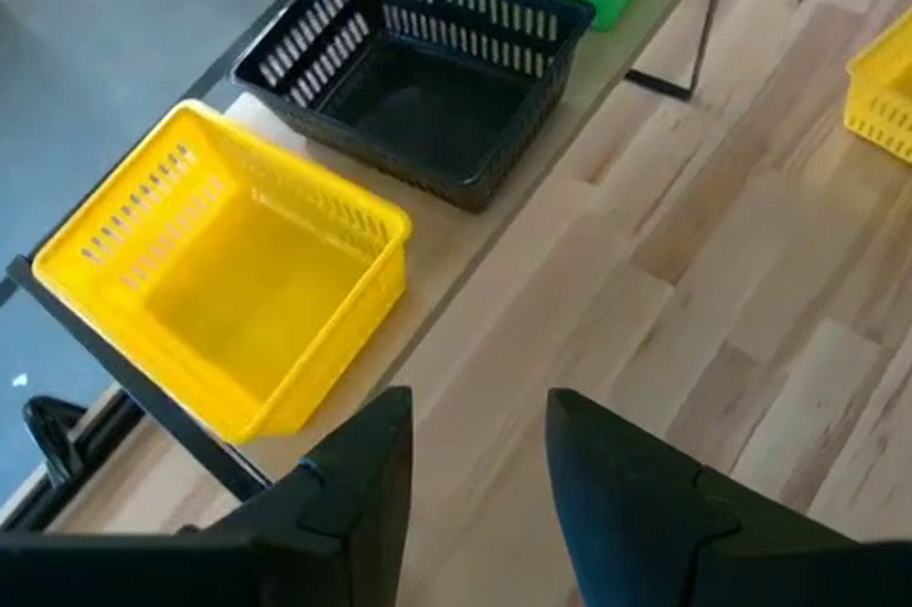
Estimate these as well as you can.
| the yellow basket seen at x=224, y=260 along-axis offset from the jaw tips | 23.4 centimeters |
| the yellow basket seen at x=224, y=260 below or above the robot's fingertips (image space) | above |
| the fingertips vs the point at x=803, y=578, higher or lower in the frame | higher |
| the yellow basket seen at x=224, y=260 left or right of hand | left |
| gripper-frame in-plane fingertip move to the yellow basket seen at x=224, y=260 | left 12.9 centimeters, down 3.4 centimeters |
